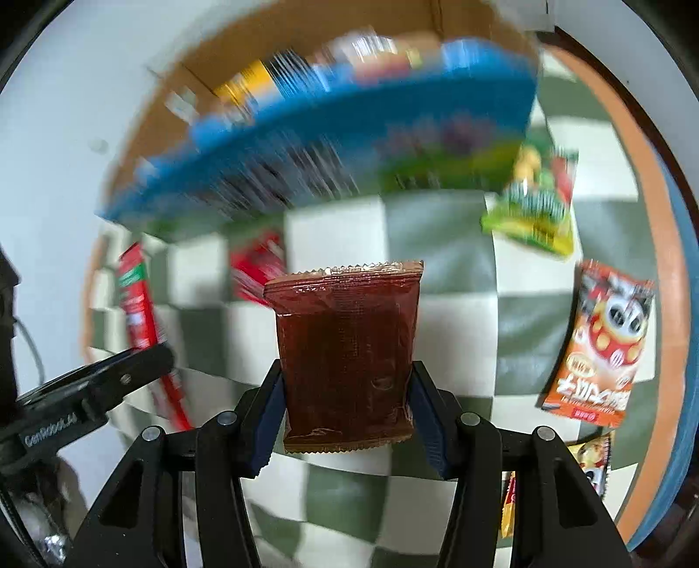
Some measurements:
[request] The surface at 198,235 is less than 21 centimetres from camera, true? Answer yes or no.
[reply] No
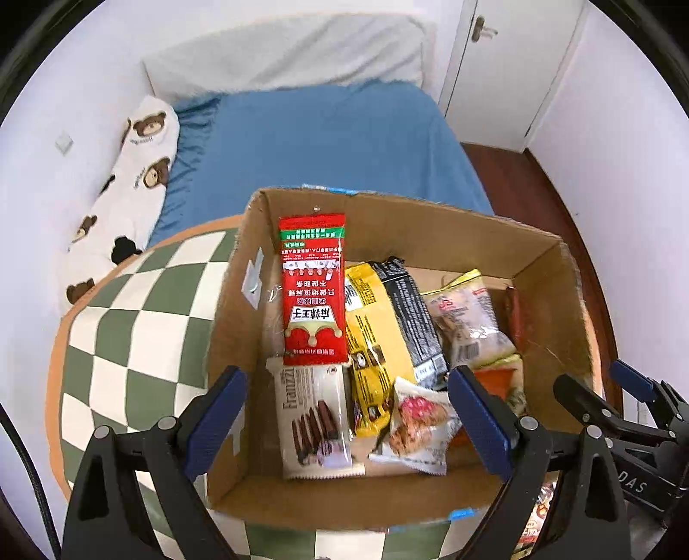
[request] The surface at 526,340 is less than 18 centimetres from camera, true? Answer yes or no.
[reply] No
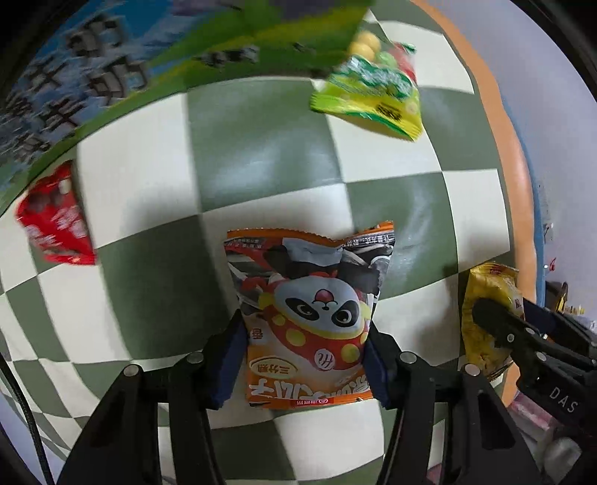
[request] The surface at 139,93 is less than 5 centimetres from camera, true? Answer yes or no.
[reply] No
